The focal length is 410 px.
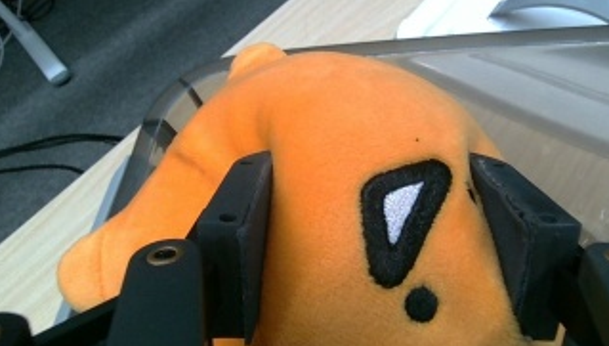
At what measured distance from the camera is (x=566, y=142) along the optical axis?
0.867 feet

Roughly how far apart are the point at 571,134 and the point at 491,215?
23.4 centimetres

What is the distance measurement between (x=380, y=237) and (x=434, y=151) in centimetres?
2.3

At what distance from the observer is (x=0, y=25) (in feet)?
5.577

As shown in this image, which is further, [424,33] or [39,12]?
[39,12]

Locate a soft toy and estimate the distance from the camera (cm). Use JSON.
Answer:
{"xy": [348, 251], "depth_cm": 8.1}

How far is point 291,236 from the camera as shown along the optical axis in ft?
0.284

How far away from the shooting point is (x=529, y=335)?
7.5 centimetres

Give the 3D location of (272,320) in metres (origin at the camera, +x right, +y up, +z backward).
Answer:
(-0.006, -0.029, -0.083)

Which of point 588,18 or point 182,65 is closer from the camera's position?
point 588,18

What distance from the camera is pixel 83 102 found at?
139.6 cm

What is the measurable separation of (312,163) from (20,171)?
1.483 metres

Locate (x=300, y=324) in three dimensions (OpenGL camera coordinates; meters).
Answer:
(-0.001, -0.029, -0.080)

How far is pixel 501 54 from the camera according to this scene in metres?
0.158

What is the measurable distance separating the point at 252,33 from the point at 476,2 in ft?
0.675

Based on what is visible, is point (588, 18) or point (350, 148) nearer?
point (350, 148)

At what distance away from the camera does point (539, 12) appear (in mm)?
325

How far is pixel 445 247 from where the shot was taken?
8.1 cm
